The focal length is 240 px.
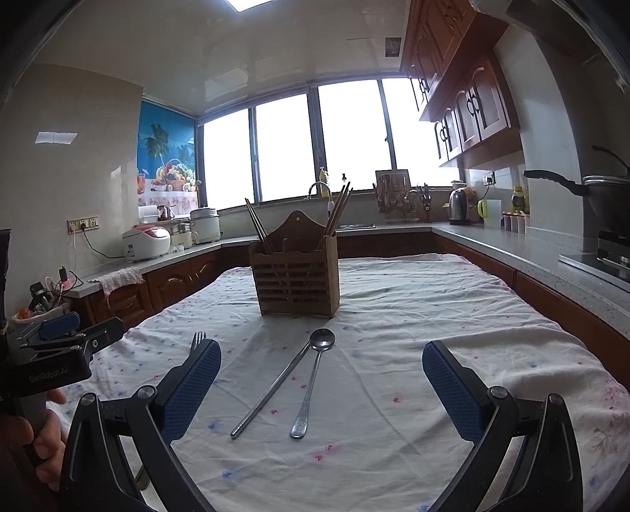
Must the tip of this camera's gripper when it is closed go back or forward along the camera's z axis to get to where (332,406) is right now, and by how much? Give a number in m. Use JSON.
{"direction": "forward", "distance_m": 0.080}

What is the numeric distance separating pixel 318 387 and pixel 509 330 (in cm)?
27.1

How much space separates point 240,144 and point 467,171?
2178 millimetres

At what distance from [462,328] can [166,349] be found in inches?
18.17

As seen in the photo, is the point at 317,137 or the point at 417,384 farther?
the point at 317,137

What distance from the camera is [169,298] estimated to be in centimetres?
114.2

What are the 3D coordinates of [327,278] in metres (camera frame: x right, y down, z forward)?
(0.011, 0.013, 0.399)

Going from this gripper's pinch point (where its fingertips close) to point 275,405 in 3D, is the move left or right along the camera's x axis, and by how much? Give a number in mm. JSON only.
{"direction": "left", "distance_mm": 47}

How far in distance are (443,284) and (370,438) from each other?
0.417 m

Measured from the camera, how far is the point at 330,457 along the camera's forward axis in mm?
148

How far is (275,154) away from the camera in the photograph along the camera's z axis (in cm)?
211.8

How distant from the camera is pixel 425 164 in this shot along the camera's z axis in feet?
6.113

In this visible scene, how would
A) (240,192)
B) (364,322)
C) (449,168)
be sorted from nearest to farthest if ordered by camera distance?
(364,322) → (449,168) → (240,192)

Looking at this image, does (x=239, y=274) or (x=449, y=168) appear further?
(x=449, y=168)

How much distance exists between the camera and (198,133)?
2114 mm

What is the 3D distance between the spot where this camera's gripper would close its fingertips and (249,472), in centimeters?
13.2

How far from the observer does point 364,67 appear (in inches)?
63.62

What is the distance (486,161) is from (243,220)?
84.06 inches

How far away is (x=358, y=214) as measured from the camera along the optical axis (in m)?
1.952

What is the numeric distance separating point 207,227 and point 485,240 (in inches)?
74.67

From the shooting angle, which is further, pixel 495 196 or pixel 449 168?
pixel 449 168

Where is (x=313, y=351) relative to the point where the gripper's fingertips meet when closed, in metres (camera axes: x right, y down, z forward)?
(-0.010, 0.072, 0.183)

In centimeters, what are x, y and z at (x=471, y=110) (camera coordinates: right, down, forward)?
(79.4, -84.6, 88.6)

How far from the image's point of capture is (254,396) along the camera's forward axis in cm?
22.9

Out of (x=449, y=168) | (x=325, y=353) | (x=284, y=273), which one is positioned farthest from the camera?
(x=449, y=168)

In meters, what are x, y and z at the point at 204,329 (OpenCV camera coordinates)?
(-0.211, 0.108, 0.399)

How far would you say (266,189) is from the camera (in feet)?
7.261
